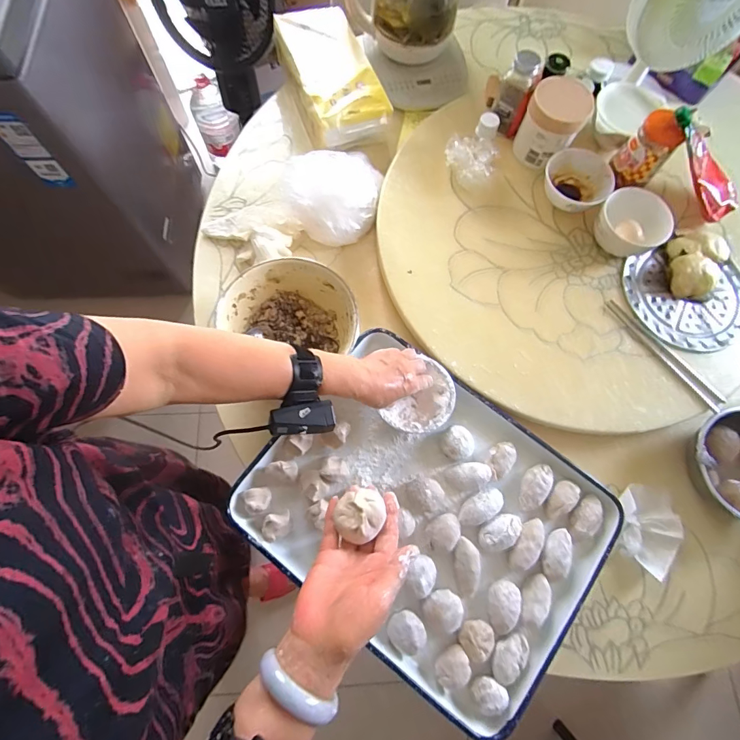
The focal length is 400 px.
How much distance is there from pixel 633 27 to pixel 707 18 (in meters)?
0.102

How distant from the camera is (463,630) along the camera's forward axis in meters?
0.518

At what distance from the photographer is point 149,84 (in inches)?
52.66

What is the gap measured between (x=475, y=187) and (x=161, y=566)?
0.697 meters

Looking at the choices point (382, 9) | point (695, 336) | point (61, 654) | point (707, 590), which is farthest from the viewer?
point (382, 9)

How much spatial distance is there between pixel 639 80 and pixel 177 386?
100.7 centimetres

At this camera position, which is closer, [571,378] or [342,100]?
[571,378]

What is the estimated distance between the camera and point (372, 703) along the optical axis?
1265mm

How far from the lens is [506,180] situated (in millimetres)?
708

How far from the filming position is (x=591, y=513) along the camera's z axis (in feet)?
1.848

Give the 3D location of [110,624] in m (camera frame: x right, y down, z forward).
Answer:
(-0.156, 0.153, 0.240)

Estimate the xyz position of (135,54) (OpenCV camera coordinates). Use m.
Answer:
(-0.732, -0.985, 1.247)

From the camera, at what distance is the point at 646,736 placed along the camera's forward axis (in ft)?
3.815

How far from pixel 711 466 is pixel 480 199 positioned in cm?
54.2

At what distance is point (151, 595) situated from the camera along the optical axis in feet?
0.990

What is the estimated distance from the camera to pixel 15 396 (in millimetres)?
233

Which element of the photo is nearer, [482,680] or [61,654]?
[61,654]

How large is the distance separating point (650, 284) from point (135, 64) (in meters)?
1.566

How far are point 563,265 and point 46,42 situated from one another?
53.84 inches

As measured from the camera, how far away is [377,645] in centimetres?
50.6

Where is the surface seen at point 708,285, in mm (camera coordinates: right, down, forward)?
(540, -135, 637)

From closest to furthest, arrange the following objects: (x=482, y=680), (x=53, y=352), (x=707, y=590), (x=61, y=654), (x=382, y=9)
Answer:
(x=61, y=654) < (x=53, y=352) < (x=482, y=680) < (x=707, y=590) < (x=382, y=9)

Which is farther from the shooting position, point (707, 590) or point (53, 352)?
point (707, 590)
